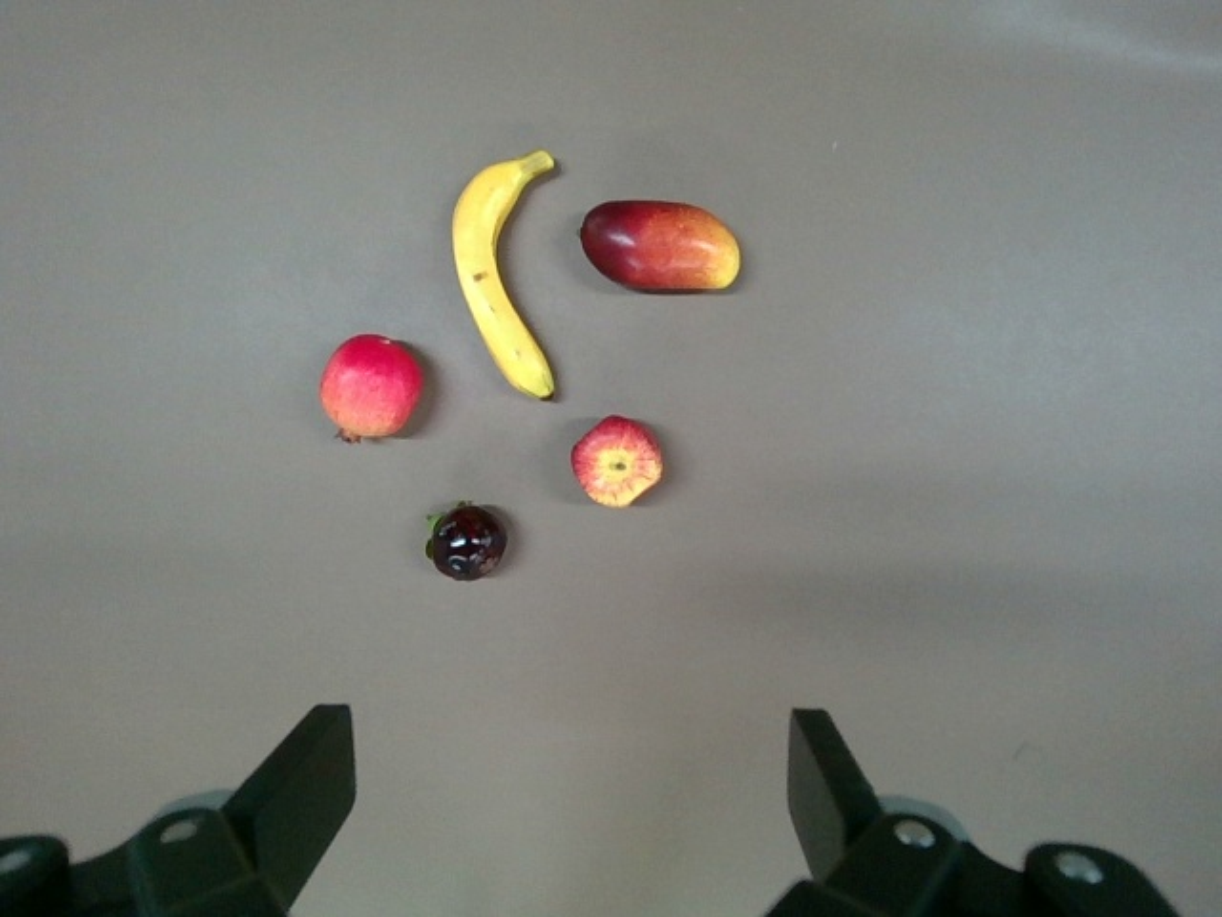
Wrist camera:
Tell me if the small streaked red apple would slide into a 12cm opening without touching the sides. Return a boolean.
true
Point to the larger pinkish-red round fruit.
[371, 388]
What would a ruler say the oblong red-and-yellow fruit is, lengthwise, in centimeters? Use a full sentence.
The physical length of the oblong red-and-yellow fruit comes to roughly 11.9cm.
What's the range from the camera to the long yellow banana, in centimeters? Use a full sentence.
Along the camera's viewing axis, the long yellow banana is 57.0cm out.
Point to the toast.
I don't see any toast in this image.
